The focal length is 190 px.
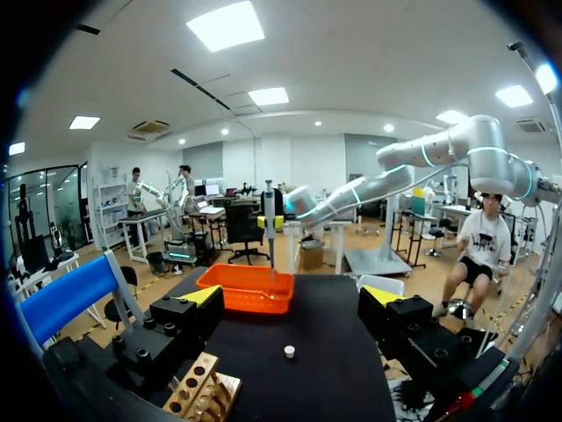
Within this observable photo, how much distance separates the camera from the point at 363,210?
3.82 m

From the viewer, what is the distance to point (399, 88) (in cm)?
195.0

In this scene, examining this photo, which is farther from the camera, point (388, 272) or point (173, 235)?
point (173, 235)

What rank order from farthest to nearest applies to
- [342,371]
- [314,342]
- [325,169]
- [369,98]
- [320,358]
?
1. [325,169]
2. [369,98]
3. [314,342]
4. [320,358]
5. [342,371]

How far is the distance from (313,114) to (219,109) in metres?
1.91

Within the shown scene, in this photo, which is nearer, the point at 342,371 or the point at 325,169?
the point at 342,371

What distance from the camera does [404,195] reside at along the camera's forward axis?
436.6cm

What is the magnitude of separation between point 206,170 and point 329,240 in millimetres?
4518

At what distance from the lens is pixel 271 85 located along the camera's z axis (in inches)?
90.01

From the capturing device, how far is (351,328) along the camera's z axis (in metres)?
0.42

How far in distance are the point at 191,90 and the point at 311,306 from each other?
300.5 centimetres

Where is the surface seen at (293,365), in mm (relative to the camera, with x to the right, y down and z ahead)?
(9, 317, 315)

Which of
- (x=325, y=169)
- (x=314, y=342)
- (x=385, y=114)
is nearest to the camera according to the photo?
(x=314, y=342)

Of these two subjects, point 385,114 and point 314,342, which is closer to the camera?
point 314,342

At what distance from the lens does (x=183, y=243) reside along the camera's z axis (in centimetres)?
241.4

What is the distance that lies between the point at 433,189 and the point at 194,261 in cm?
597.2

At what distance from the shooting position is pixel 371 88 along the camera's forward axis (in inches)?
85.79

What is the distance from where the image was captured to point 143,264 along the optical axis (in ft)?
7.58

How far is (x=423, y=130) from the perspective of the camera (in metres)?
3.44

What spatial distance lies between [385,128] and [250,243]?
14.189 ft

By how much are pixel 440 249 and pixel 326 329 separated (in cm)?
356.0

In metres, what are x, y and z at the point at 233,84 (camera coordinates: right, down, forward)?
(-0.822, -1.962, 2.104)

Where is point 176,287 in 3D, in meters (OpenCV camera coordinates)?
(-0.436, 0.264, 0.592)
